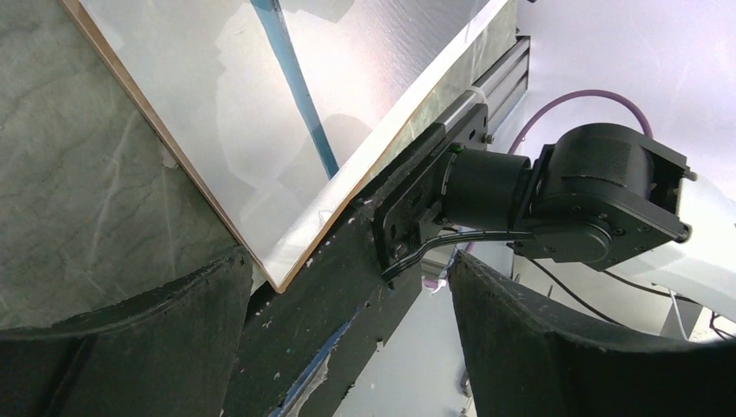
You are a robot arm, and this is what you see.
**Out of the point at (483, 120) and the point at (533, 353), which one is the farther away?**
The point at (483, 120)

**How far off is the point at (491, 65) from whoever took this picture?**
~15 in

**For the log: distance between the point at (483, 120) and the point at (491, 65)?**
~3 in

